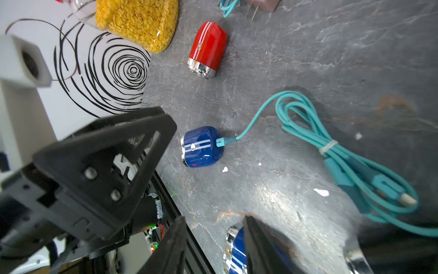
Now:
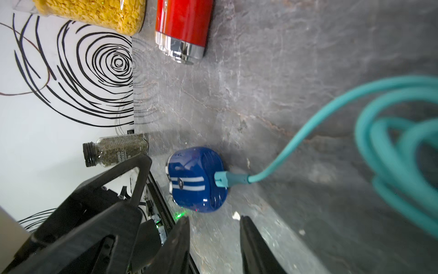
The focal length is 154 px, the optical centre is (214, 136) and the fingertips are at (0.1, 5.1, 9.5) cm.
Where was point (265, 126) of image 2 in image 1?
[246, 113]
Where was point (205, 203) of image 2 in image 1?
[208, 157]
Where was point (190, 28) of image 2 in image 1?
[211, 60]
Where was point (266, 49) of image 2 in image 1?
[249, 77]
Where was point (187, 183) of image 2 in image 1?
[198, 145]
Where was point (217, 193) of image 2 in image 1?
[216, 150]
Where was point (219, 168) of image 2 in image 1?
[218, 137]
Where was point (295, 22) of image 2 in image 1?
[261, 68]
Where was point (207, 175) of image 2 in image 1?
[212, 139]
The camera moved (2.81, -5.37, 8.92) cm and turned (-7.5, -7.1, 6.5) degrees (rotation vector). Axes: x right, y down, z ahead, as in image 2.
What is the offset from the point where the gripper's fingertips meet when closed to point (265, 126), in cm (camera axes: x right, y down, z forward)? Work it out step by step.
Same point in image 1: (246, 113)
Lens distortion: small
With the camera's turn undone = (246, 113) rotated by (7.5, 7.1, -6.5) degrees = (264, 86)
Parallax in y = 86 - 126 = -40 px
Pixels from centre = 86 - 136 = -50 px
Depth = (focal length × move down - pixels from centre × move ahead) / parallax = (154 × (-5.37) - (-50) × 8.92) / (-40) = (-826.98 - (-446)) / (-40) = -380.98 / (-40) = 9.5 cm
Right of the camera = (x - centre x) × depth / focal length = (265 - 214) × 9.5 / 154 = 3.1 cm
Down from the camera = (y - centre y) × depth / focal length = (126 - 136) × 9.5 / 154 = -0.6 cm
Offset = (right, down, depth) - fingertips = (3.1, -0.6, 9.5) - (0.1, 5.1, 9.5) = (3.0, -5.7, 0.0) cm
If I closed now, would that point be between the fingertips? no
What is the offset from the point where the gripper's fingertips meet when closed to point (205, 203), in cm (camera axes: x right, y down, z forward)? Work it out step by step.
Same point in image 1: (208, 157)
Lens distortion: small
With the camera's turn undone = (208, 157) rotated by (7.5, 7.1, -6.5) degrees = (228, 136)
Parallax in y = 136 - 203 = -67 px
Pixels from centre = 136 - 136 = 0 px
Depth = (focal length × move down - pixels from centre × move ahead) / parallax = (154 × (-5.37) - 0 × 8.92) / (-67) = (-826.98 - 0) / (-67) = -826.98 / (-67) = 12.3 cm
Right of the camera ≈ -0.7 cm
Down from the camera ≈ 5.0 cm
Offset = (right, down, depth) - fingertips = (-0.7, 5.0, 12.3) - (0.1, 5.1, 9.5) = (-0.8, -0.1, 2.8) cm
If I closed now, would that point be between the fingertips? no
